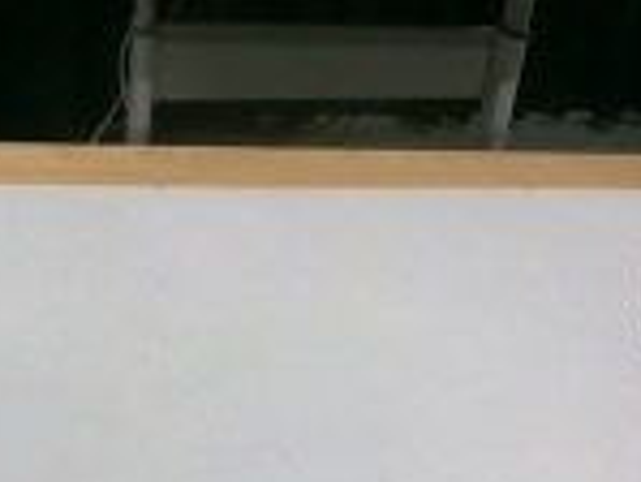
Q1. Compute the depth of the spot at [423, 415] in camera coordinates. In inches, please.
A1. 13.3in or so.

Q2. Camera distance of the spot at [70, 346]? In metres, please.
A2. Looks like 0.345m.

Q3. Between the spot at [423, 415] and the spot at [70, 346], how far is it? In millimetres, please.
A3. The distance is about 131mm.

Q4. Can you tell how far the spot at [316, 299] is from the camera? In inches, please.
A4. 15.8in or so.

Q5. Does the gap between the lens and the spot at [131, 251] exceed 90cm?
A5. No.

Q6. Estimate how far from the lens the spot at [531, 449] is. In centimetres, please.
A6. I'd estimate 33.2cm.

